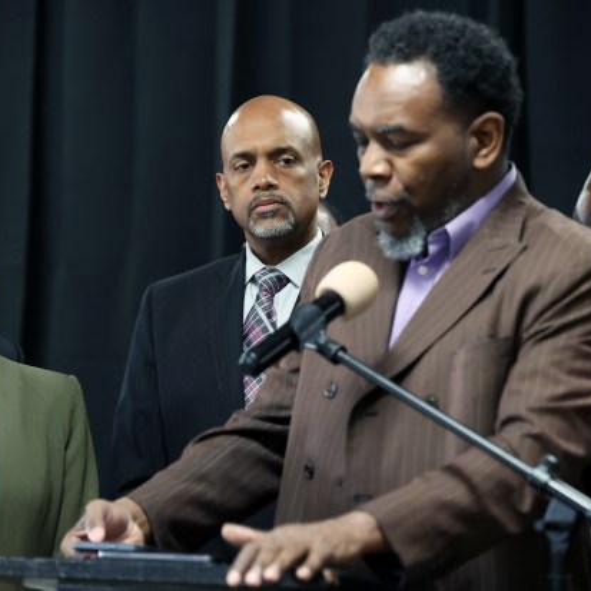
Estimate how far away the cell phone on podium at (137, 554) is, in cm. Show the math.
Opposite edges: (75, 548), (213, 557)
Real size across the line of sight ≈ 19.1 cm
Size in the image = √((213 - 75)² + (557 - 548)²) = 138 px
Focal length ≈ 3160 px
Distance = focal length × real size / size in the image = 3160 × 19.1 / 138 = 437.4 cm
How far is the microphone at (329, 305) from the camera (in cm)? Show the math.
Opposite edges: (239, 361), (378, 277)
Real size across the line of sight ≈ 22.9 cm
Size in the image = √((378 - 239)² + (361 - 277)²) = 162 px
Distance = focal length × real size / size in the image = 3160 × 22.9 / 162 = 446.7 cm
